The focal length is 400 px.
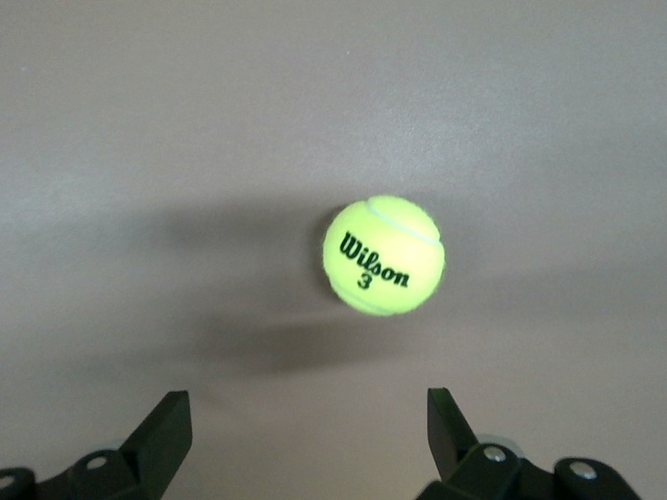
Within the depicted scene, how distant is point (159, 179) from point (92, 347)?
12.7 cm

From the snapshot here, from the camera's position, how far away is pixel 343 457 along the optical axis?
0.289m

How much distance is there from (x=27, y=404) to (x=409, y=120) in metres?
0.329

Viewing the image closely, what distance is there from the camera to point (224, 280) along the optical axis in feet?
0.886

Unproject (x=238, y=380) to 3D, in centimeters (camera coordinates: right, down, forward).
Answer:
(-6.8, 9.0, 28.1)

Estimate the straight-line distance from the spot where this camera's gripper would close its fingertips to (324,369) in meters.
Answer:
0.117

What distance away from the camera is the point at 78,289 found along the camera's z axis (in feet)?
0.891

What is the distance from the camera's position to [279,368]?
279mm

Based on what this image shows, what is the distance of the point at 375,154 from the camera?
256 mm

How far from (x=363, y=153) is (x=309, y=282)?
91 mm

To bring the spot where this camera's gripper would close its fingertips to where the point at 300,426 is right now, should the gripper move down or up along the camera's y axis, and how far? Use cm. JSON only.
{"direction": "down", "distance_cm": 6.5}

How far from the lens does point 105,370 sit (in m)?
0.281

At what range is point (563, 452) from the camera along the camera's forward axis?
287 mm

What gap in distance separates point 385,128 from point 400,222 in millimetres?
75

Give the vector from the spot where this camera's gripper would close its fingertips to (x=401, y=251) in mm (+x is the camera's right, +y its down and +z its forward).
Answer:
(44, -60, 42)

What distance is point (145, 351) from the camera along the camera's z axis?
27.8 centimetres

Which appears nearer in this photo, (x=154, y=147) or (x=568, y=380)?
(x=154, y=147)

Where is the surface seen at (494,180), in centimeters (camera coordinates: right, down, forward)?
(10.2, -4.5, 25.8)

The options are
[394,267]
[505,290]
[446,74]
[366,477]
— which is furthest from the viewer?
[366,477]

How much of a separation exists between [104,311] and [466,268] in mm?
247

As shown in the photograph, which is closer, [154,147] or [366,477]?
[154,147]

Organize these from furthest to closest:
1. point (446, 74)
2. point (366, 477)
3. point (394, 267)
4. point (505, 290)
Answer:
point (366, 477) → point (505, 290) → point (446, 74) → point (394, 267)

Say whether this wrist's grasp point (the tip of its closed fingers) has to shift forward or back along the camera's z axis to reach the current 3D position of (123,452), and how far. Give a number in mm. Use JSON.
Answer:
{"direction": "back", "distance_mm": 50}

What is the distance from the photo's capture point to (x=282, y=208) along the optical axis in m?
0.262

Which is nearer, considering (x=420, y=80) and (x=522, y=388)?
(x=420, y=80)

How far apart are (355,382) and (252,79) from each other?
211 mm

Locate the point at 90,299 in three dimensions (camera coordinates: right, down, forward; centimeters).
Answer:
(-16.7, 3.3, 27.3)
